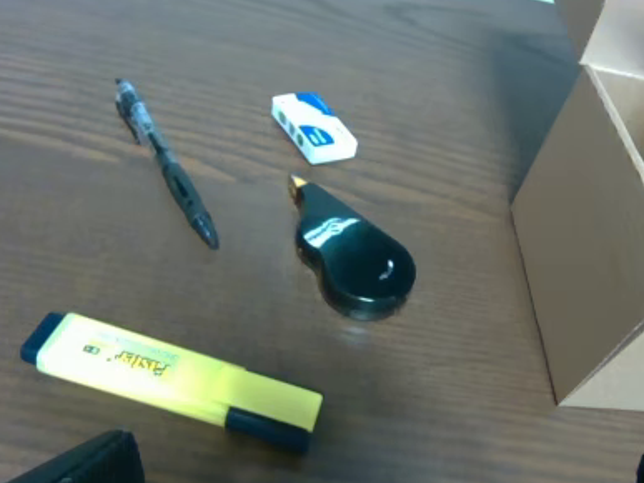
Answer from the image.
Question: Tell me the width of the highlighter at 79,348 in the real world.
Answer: My estimate is 2.3 cm.

